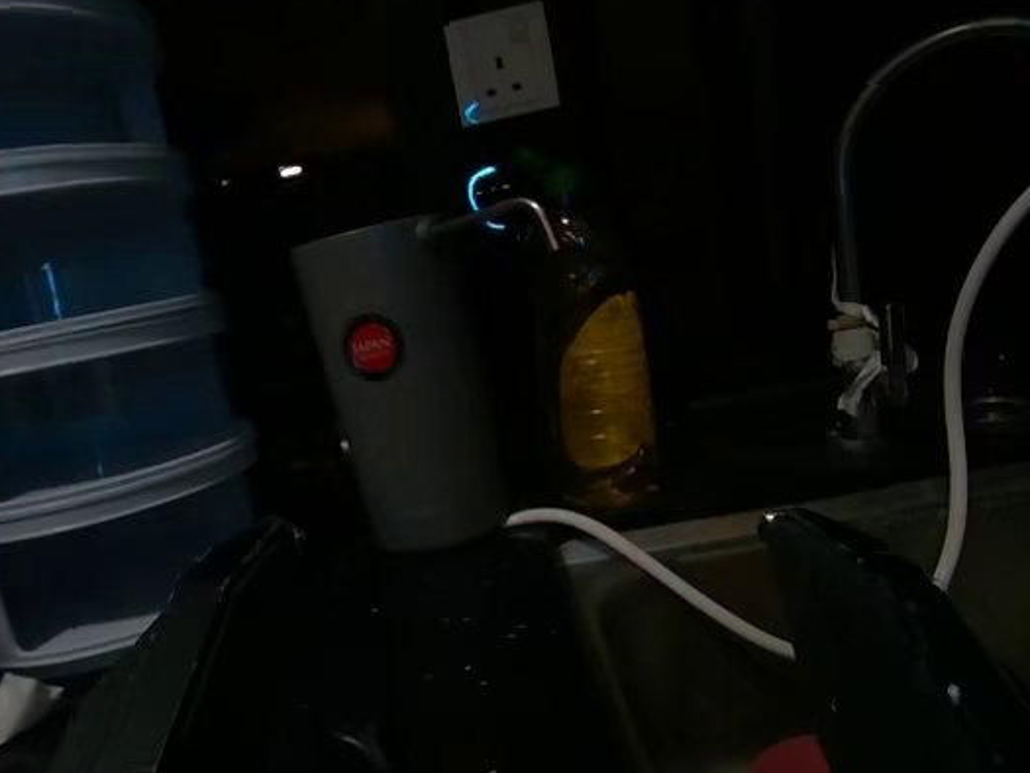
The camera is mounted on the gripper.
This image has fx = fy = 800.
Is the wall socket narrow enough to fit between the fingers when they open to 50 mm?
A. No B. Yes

A. No

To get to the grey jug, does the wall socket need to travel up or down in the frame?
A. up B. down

B. down

